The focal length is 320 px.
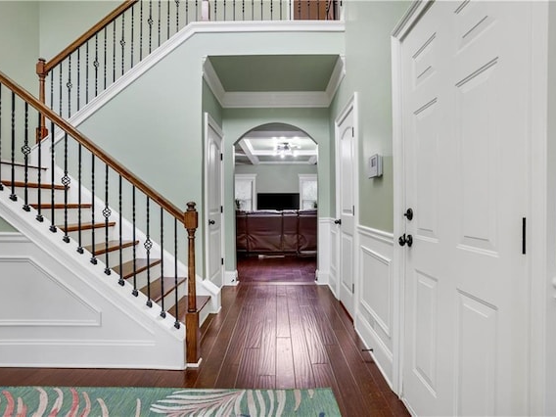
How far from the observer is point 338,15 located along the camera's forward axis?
13.1ft

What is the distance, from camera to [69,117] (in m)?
3.37

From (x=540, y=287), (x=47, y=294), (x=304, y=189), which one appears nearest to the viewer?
(x=540, y=287)

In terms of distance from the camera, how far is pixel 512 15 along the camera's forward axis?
0.96m

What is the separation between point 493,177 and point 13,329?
2.92 metres

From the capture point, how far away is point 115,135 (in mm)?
3282

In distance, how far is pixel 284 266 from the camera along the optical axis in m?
5.73

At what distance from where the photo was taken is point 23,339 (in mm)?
2203

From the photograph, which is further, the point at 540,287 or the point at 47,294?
the point at 47,294

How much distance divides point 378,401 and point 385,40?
221cm

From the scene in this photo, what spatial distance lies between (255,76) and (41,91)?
224 centimetres

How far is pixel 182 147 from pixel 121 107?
0.75 meters

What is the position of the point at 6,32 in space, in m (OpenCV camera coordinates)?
(-3.21, -2.08, 3.83)

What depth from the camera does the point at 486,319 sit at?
110 cm

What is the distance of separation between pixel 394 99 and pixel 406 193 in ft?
1.84

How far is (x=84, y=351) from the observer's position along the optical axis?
7.20 feet

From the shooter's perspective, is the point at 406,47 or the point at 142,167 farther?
the point at 142,167

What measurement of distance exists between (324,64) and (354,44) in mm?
635

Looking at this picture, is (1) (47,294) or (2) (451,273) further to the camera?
(1) (47,294)

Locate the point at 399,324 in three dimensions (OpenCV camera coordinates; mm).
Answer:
(700, 665, 1816)

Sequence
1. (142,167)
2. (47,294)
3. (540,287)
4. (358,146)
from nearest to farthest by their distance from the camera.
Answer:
(540,287)
(47,294)
(358,146)
(142,167)

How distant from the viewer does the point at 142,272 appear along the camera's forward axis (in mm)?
2771

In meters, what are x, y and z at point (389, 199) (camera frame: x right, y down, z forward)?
(0.70, -0.06, 2.00)
